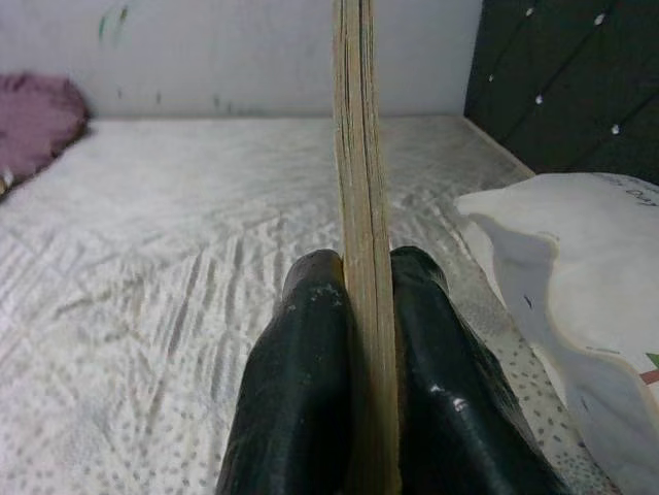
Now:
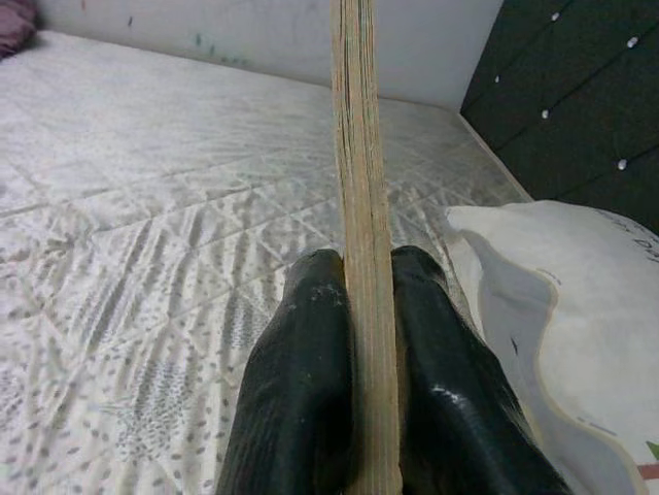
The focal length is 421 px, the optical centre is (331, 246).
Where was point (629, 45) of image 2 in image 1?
[597, 22]
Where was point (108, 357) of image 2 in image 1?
[184, 360]
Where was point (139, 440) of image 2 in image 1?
[218, 417]
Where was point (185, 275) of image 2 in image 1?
[235, 291]
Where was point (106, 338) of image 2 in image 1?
[180, 347]
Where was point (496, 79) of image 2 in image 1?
[490, 78]
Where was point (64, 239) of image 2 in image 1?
[135, 279]
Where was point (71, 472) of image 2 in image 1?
[170, 443]
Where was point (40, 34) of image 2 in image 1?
[90, 125]
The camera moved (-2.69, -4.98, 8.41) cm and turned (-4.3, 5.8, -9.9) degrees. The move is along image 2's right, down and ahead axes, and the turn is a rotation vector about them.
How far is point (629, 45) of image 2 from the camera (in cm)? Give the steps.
Match in image 1: (597, 22)
Lens distortion: small
With the camera's turn undone = (597, 22) rotated by (4.3, -5.8, 9.9) degrees = (585, 41)
Parallax in x = 585 - 629 = -44 px
Pixels from centre = 585 - 331 = 254 px
Depth = (focal length × move right - pixels from centre × move ahead) / parallax = (421 × (-2.69) - 254 × 8.41) / (-44) = (-1132.49 - 2136.14) / (-44) = -3268.63 / (-44) = 74.3 cm
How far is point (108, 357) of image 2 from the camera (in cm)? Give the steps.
Match in image 1: (184, 360)
Lens distortion: small
With the camera's turn undone = (184, 360) rotated by (4.3, -5.8, 9.9) degrees = (122, 300)
Parallax in y = 300 - 357 = -57 px
Pixels from centre = 300 - 246 = 54 px
Depth = (focal length × move down - pixels from centre × move ahead) / parallax = (421 × (-4.98) - 54 × 8.41) / (-57) = (-2096.58 - 454.14) / (-57) = -2550.72 / (-57) = 44.7 cm
